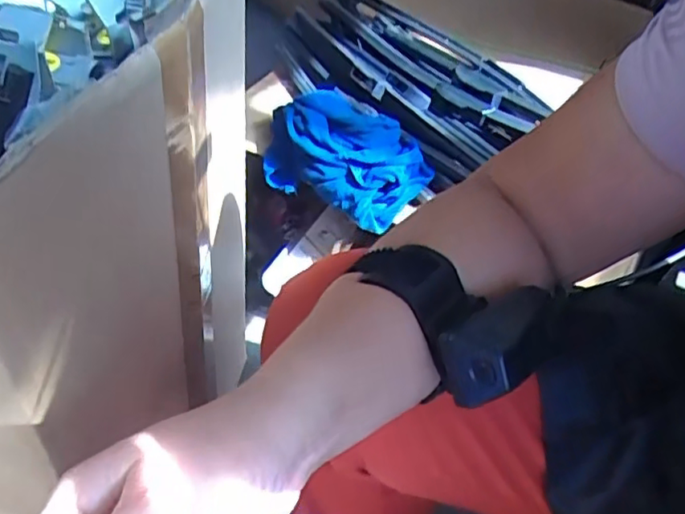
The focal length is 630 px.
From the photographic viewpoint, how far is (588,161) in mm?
319

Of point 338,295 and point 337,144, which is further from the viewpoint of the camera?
point 337,144

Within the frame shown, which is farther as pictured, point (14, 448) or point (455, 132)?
point (455, 132)

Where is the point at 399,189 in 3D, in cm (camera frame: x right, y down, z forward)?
(6.2, -7.3, 67.7)

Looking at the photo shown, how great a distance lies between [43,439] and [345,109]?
0.51m

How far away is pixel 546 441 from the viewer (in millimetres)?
362

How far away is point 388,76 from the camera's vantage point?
74.1 cm

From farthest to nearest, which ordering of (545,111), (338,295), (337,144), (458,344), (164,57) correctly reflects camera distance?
(545,111) > (337,144) > (164,57) > (338,295) > (458,344)

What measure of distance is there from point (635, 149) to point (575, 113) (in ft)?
0.15

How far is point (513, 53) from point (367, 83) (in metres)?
0.29

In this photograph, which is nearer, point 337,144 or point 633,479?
point 633,479

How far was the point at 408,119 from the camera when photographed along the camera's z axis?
2.354 ft

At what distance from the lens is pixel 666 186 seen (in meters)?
0.30

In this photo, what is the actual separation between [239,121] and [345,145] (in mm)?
200

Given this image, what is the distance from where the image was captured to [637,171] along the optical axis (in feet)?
0.99

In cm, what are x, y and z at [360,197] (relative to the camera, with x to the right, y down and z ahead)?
(1.9, -6.4, 67.8)

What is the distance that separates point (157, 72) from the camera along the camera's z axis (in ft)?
1.07

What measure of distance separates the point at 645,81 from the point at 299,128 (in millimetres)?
449

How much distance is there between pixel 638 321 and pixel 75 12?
13.96 inches

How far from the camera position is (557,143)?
1.113ft

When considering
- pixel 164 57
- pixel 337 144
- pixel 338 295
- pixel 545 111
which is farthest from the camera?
pixel 545 111

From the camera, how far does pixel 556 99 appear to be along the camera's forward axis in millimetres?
901

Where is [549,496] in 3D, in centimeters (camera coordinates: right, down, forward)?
(12.0, 13.8, 36.1)
